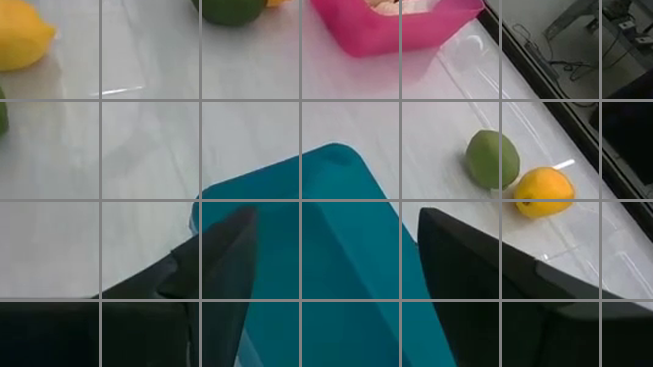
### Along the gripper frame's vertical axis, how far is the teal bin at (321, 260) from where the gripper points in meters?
0.128 down

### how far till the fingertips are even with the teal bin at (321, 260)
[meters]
0.159

